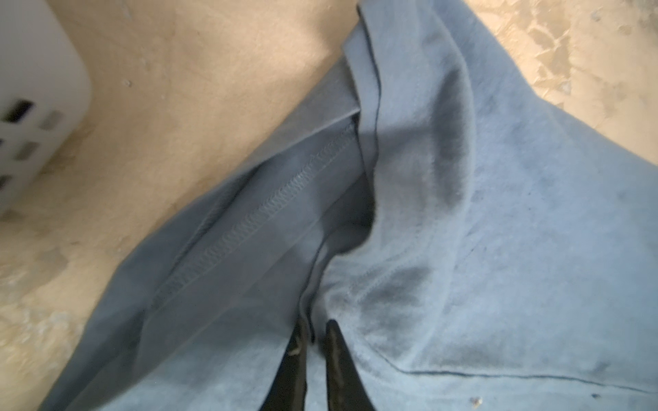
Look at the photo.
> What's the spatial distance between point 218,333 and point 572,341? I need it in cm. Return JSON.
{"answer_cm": 18.5}
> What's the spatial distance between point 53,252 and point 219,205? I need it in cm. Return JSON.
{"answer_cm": 6.2}
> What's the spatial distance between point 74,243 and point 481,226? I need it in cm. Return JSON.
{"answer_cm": 17.5}
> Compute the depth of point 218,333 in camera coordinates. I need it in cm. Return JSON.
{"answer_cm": 9.2}
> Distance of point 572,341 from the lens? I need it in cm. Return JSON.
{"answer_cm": 12.6}
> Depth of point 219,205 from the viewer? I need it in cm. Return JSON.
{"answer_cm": 9.1}
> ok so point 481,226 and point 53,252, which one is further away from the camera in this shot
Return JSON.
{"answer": "point 481,226"}
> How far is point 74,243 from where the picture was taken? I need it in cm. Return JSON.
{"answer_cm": 8.7}
